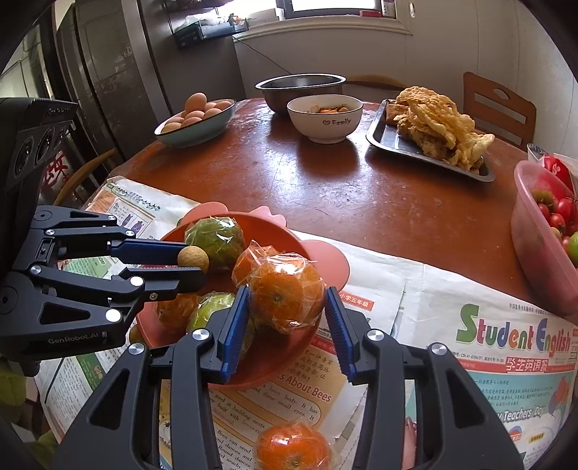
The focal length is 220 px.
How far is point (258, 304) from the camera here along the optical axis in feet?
0.350

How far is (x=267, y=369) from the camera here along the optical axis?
4.38 inches

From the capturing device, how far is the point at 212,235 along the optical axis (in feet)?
0.515

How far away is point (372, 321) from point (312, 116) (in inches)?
9.83

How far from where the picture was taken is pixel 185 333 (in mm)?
135

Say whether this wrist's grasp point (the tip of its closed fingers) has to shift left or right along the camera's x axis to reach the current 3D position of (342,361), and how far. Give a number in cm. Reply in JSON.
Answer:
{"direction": "right", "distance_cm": 2.1}

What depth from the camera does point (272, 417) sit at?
10.6 centimetres

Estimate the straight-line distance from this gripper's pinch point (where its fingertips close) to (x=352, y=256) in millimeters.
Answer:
75

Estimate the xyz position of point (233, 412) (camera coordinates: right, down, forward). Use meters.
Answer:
(-0.035, 0.115, 0.110)

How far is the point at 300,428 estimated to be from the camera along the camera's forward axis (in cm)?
8.4

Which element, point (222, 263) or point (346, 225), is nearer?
point (222, 263)

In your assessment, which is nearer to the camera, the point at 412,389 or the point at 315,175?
the point at 412,389

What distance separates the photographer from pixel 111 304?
7.7 centimetres

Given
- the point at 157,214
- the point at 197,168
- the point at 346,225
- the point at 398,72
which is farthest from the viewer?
the point at 398,72

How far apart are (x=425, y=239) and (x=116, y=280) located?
0.235m

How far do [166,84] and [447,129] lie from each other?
2.969 feet

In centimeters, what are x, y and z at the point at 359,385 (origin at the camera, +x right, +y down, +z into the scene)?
(4.7, 9.3, 11.2)

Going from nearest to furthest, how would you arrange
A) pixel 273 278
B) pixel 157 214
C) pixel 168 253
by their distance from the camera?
pixel 273 278, pixel 168 253, pixel 157 214

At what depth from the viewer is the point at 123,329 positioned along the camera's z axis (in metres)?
0.072

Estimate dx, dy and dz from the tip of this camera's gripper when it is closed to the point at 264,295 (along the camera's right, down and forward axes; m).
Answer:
(-0.012, -0.009, -0.026)

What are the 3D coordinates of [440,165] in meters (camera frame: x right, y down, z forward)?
(0.197, -0.093, 0.223)

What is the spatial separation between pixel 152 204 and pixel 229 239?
184 mm

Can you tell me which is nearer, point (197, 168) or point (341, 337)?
point (341, 337)

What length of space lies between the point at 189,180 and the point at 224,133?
0.166 metres

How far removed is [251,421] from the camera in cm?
10.6

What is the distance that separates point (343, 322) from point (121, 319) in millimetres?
97

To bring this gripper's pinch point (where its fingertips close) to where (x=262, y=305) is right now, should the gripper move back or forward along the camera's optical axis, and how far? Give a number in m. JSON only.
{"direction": "back", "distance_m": 0.025}
